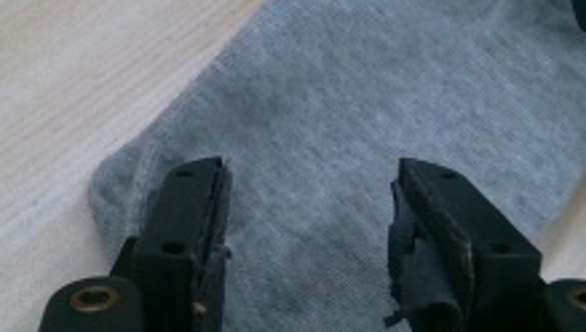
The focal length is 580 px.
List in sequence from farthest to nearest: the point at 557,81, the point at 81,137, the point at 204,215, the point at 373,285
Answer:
the point at 557,81, the point at 81,137, the point at 373,285, the point at 204,215

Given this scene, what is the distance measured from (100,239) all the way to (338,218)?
0.049m

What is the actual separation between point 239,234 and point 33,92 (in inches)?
2.64

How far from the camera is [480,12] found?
166 millimetres

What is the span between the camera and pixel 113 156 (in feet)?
0.430

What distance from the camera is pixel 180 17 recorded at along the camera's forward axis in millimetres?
158

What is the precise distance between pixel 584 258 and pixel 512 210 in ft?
0.085

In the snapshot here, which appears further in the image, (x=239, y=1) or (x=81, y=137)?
(x=239, y=1)

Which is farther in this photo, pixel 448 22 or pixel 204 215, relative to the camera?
pixel 448 22

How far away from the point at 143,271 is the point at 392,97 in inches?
3.60

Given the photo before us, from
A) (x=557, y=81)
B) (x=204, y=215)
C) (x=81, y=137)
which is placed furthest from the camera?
(x=557, y=81)

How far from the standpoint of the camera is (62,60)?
0.145 metres

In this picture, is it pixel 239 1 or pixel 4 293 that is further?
pixel 239 1

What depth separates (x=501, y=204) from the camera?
0.134 meters

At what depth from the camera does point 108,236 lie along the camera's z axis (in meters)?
0.111

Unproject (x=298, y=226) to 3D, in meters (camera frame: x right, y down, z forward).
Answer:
(0.001, 0.012, 0.116)

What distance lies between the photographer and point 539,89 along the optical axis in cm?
16.1

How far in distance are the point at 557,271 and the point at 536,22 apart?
0.238ft

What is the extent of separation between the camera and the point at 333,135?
0.133 meters

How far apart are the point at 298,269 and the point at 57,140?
0.219 ft

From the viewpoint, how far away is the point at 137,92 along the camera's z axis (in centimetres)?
14.4

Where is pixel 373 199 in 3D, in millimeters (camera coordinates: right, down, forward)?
(17, 7, 124)

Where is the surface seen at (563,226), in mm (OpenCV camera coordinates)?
(66, 15, 145)
